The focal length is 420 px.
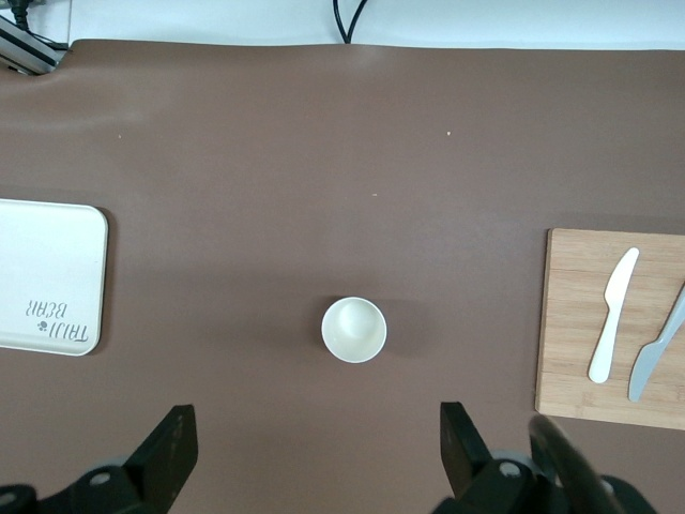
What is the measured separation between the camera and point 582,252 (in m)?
0.516

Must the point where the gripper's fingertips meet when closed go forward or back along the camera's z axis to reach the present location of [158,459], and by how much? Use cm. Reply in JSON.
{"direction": "back", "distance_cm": 4.5}

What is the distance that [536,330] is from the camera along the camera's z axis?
535 mm

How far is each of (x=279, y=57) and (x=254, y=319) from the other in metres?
0.370

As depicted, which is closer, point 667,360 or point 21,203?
point 667,360

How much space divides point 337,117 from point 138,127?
0.967ft

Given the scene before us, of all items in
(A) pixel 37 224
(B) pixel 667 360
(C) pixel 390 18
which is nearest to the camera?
(B) pixel 667 360

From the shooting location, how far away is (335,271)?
0.568 meters

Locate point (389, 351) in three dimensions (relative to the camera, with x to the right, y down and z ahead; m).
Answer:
(0.060, 0.126, 0.559)

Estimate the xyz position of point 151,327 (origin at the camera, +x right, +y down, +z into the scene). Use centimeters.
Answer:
(-28.1, 10.0, 59.9)

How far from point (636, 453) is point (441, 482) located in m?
0.246

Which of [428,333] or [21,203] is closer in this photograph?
[428,333]

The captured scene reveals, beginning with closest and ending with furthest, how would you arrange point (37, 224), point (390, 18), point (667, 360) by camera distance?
point (667, 360) < point (390, 18) < point (37, 224)

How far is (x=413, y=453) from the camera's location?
1.814 feet

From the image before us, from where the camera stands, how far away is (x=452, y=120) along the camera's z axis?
55.1 centimetres

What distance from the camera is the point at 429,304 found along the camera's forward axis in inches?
21.76

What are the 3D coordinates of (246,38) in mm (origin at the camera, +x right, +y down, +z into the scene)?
(-142, -320, 596)

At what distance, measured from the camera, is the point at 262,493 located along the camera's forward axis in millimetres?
576

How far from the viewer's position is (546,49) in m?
0.537

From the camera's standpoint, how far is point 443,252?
551 mm

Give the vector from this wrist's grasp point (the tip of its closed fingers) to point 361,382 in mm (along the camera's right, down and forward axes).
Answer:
(33, 109, 399)

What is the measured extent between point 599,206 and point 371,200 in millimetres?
293

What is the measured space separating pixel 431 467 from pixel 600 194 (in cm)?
42.0

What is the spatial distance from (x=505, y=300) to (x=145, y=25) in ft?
2.153

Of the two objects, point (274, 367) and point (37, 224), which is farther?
point (37, 224)

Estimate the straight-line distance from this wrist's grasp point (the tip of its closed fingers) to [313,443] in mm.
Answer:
451

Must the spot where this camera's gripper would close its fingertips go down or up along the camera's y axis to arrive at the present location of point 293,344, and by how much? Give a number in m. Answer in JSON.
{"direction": "down", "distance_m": 0.059}
